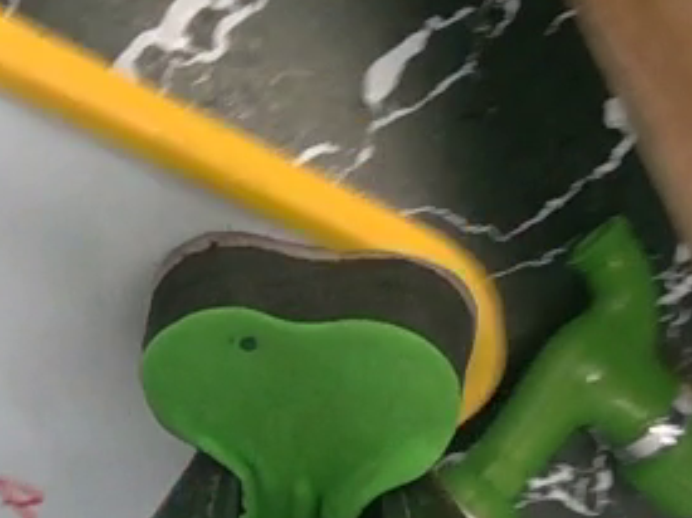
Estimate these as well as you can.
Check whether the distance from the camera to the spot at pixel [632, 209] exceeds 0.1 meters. Yes.
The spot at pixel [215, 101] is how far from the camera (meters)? About 0.313 meters.
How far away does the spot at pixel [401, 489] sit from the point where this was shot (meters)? About 0.120 meters from the camera.
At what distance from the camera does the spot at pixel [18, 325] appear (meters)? Looks like 0.146 meters.
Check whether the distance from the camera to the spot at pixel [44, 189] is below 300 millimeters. Yes.
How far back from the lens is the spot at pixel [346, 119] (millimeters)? Approximately 318 millimeters.
